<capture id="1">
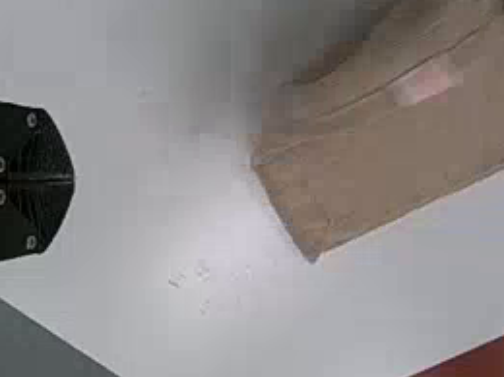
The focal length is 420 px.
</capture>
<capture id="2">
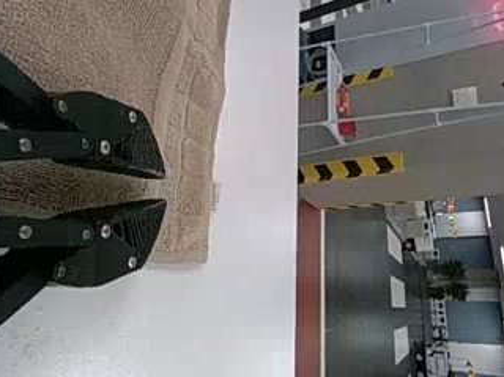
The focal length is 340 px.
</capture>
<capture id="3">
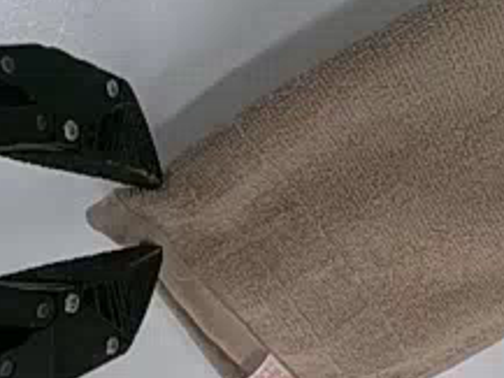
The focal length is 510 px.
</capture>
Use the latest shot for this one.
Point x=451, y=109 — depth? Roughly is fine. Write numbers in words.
One hundred ninety-eight millimetres.
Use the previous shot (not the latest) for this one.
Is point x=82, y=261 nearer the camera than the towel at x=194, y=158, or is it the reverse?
Point x=82, y=261.
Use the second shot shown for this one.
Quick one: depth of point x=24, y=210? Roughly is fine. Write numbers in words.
One hundred sixty-one millimetres.
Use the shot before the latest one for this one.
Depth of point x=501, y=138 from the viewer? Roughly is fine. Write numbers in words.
One thousand six hundred eighty-nine millimetres.
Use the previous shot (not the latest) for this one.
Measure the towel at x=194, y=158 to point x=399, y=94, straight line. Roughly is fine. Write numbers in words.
Two thousand one hundred forty-five millimetres.
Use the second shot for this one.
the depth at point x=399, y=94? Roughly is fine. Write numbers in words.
Two thousand eighty-nine millimetres.
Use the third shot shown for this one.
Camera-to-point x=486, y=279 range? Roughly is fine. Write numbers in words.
Two hundred twenty millimetres.
